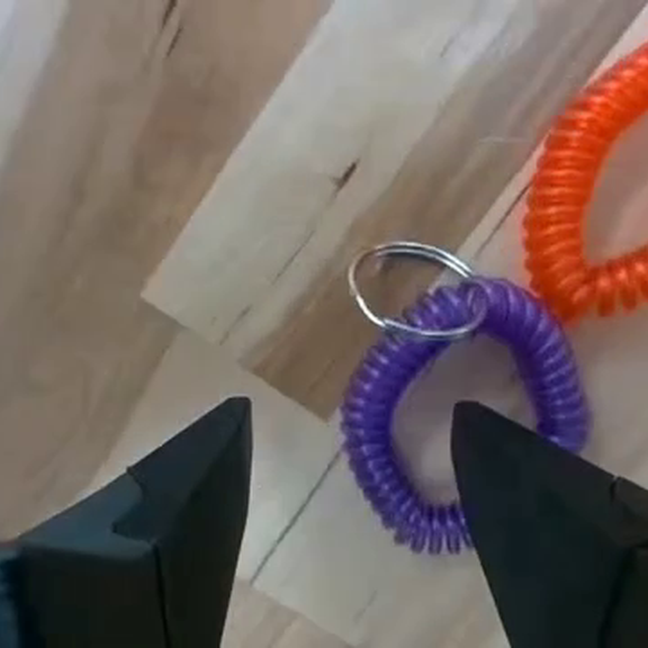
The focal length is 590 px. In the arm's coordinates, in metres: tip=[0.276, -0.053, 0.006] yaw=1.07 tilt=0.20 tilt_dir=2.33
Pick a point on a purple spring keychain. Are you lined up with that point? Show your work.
Purple spring keychain: pixel (488, 306)
Where the gripper would land: (364, 431)
Gap right in the image ≈ 0.020 m
Gap up in the image ≈ 0.024 m
Image right, in the arm's axes = (cos(yaw), sin(yaw)) = (cos(1.07), sin(1.07)) = (0.480, 0.877)
Image up, in the arm's axes = (-sin(yaw), cos(yaw)) = (-0.877, 0.480)
Move = gap right × image right + gap up × image up = 0.020 × (0.480, 0.877) + 0.024 × (-0.877, 0.480) = (-0.011, 0.029) m
Goal = tip + move = (0.276, -0.053) + (-0.011, 0.029) = (0.265, -0.024) m
Length of the move = √((-0.011)² + 0.029²) = 0.031 m
Lined up (within 0.02 m)? 0.031 ≥ 0.02, so no
